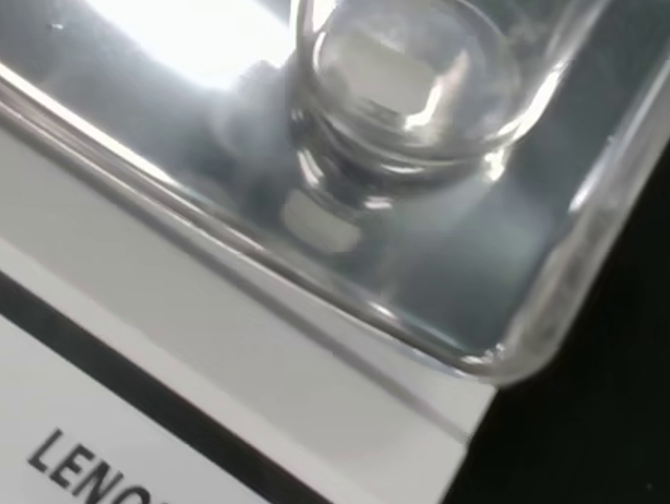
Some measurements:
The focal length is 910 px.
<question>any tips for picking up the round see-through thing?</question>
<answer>Grip it gently and squarely from the sides, since it looks smooth and could slip or break.</answer>
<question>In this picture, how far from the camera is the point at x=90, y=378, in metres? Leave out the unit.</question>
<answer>0.163</answer>
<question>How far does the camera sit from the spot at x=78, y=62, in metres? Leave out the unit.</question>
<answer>0.165</answer>
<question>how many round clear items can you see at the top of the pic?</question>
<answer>just one</answer>
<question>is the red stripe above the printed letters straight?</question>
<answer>yes, but the stripe is black, not red</answer>
